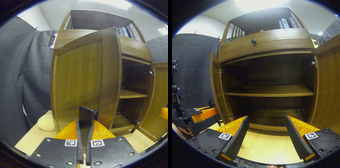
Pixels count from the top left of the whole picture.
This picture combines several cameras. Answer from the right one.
> Out of the surface at (242, 31) and the surface at (269, 129), which one is the farther away?
surface at (242, 31)
> Tell me how far into the scene the shoe cabinet seen at (268, 93) sits, measured from the camera. Give it in centimetres. Just the number.
39.6
> how far away is the surface at (294, 90) from the camera in this shot
Give it in centimetres. Just the number.
37.6
